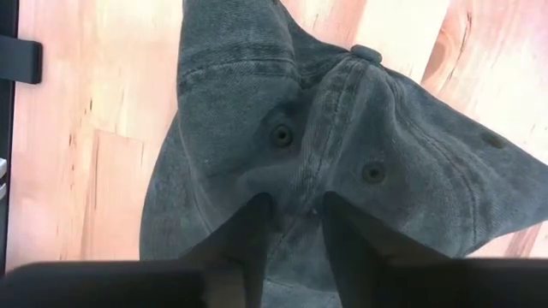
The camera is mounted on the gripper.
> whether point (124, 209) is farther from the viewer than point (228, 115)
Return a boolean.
true
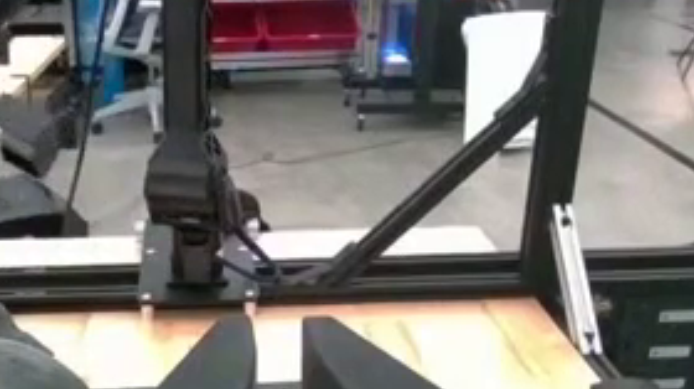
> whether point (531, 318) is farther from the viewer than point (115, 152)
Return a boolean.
false
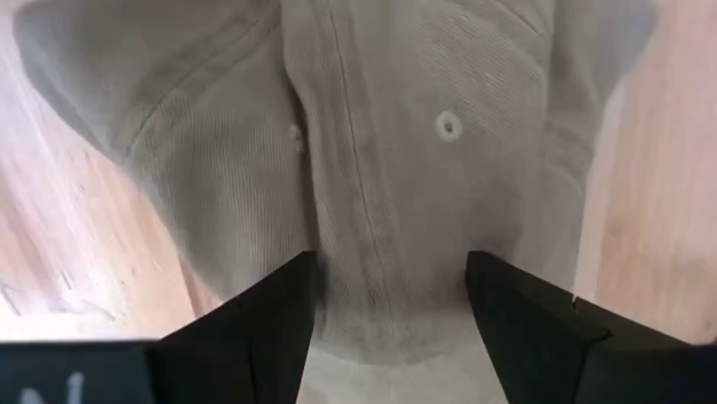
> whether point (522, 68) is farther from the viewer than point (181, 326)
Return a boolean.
false
